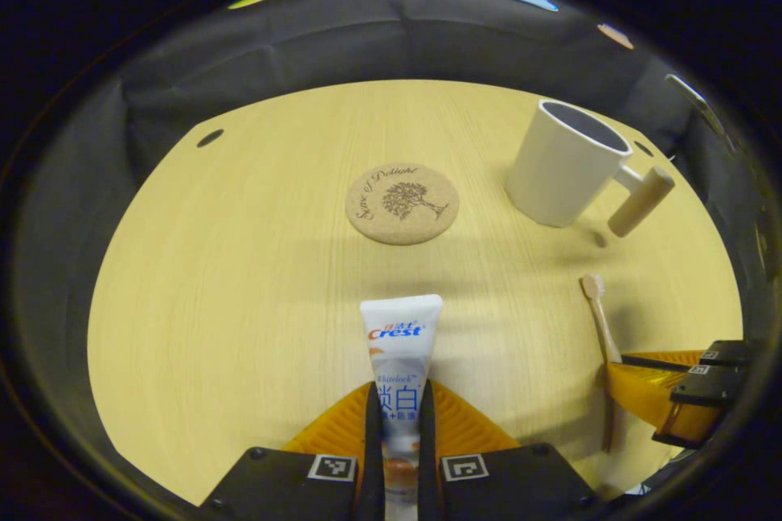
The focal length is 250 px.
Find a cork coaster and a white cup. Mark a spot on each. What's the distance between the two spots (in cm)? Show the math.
Cork coaster: at (402, 196), depth: about 20.0 cm
White cup: at (573, 153), depth: about 11.4 cm
Gap across the image: about 10.9 cm
Depth gap = 20.0 - 11.4 = 8.6 cm
Total distance = sqrt(gap across the image^2 + depth gap^2) = sqrt(10.9^2 + 8.6^2) = 13.9 cm
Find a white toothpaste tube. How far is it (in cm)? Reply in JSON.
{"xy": [402, 318], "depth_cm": 13.1}
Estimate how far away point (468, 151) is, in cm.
23.3
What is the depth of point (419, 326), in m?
0.129
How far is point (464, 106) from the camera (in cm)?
28.5
